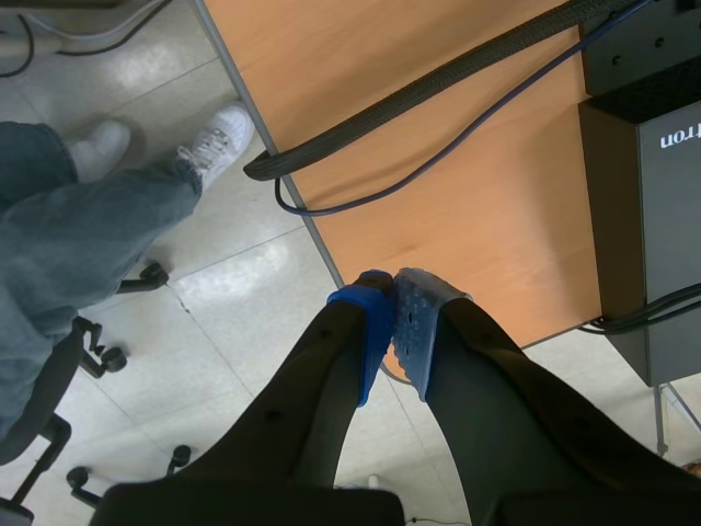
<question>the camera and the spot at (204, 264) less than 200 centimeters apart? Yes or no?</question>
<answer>yes</answer>
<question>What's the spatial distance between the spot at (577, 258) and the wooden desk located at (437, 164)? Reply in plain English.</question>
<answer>The distance from the spot at (577, 258) to the wooden desk located at (437, 164) is 16.5 centimeters.</answer>
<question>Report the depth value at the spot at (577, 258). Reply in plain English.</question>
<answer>From the viewpoint of this photo, the spot at (577, 258) is 39.6 centimeters away.</answer>
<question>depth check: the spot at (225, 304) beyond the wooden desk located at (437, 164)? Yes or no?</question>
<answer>yes</answer>
